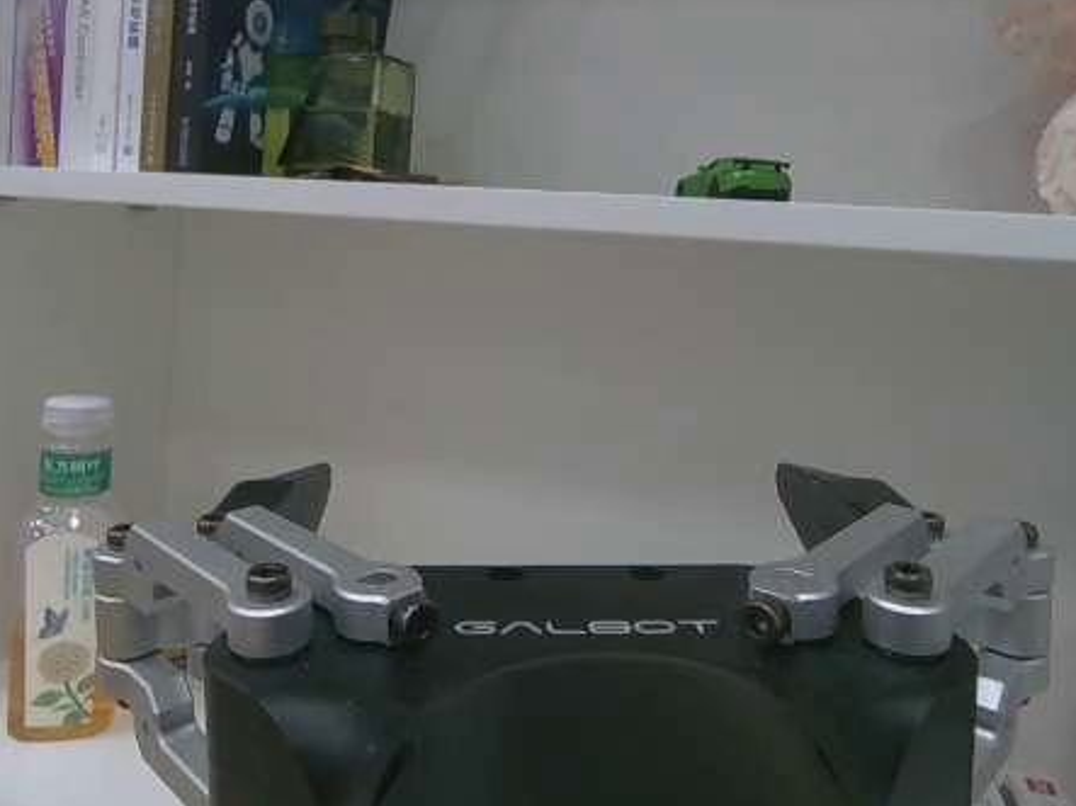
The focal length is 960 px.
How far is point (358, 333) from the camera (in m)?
0.754
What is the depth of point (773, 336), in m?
0.649
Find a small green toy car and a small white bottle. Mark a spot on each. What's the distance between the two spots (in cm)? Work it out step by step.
Small green toy car: pixel (749, 178), depth ≈ 46.1 cm
Small white bottle: pixel (57, 700), depth ≈ 56.8 cm
Offset in the image plane ≈ 49.2 cm
Depth offset = 56.8 − 46.1 = 10.7 cm
Total distance = √(offset in the image plane² + depth offset²) = √(49.2² + 10.7²) = 50.4 cm
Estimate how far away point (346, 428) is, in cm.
75.9
